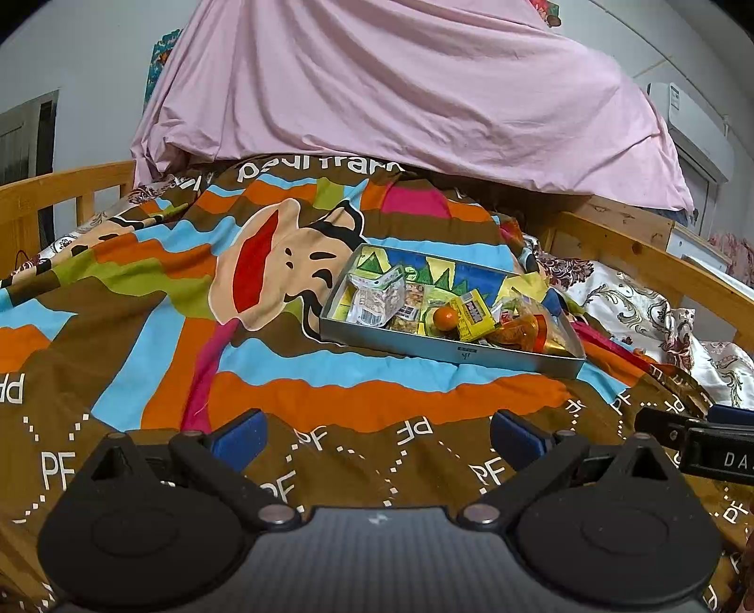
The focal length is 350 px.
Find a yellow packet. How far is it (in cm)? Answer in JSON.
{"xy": [475, 320], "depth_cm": 45.1}
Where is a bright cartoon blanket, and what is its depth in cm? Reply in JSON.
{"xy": [179, 316], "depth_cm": 35.5}
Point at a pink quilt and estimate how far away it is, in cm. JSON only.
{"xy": [470, 88], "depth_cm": 68.1}
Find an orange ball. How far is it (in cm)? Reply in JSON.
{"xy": [443, 318], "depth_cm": 45.6}
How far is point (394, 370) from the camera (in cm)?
39.4
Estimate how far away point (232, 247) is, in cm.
49.1
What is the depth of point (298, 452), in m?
0.225
